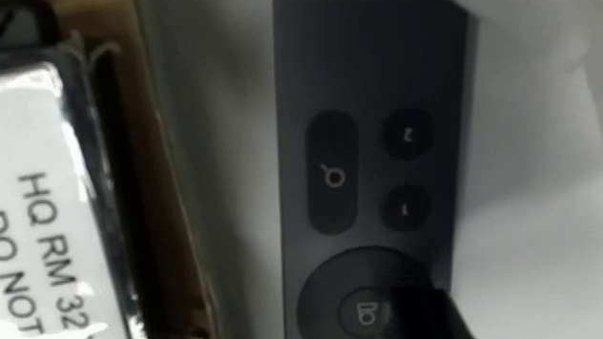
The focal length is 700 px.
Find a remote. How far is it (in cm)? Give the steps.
Position in the image: (369, 31)
Edge pixels: (279, 147), (459, 143)
Apparent size = √((459 - 279)² + (147 - 143)²) = 180 px
Real size ≈ 4.5 cm
Depth = focal length × real size / apparent size = 700 × 4.5 / 180 = 17.5 cm
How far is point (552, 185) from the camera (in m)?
0.186
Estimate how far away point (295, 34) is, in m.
0.165
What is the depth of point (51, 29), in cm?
13.3
